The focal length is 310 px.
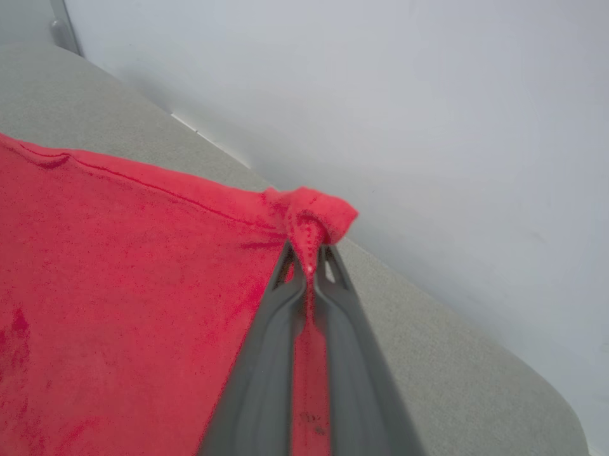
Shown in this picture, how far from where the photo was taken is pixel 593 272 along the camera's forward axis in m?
0.426

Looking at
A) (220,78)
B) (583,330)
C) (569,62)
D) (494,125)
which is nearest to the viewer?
(569,62)

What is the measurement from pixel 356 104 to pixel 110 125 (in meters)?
0.385

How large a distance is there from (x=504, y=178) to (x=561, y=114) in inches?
4.01

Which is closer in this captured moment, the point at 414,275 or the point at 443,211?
the point at 443,211

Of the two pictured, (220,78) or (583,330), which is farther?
(220,78)

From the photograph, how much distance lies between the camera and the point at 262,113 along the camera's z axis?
59.5 centimetres

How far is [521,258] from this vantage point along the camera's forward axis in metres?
0.476

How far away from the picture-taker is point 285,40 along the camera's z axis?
0.486 meters

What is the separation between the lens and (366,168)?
538 mm

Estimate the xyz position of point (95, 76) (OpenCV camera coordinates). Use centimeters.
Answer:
(-38.4, -27.8, 55.7)

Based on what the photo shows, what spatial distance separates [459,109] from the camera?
1.334ft

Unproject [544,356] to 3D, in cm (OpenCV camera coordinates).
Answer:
(44.0, 23.6, 55.5)

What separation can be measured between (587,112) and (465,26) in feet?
0.554

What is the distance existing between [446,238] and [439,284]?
11.5 cm

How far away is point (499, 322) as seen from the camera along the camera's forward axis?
1.871 ft

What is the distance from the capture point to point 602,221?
15.19 inches

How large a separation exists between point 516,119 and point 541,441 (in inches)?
15.25

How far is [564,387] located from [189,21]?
0.989 metres

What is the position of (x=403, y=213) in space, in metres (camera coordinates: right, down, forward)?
(0.175, -0.026, 0.551)

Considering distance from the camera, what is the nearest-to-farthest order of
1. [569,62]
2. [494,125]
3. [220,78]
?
1. [569,62]
2. [494,125]
3. [220,78]

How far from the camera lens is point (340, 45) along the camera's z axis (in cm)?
44.5
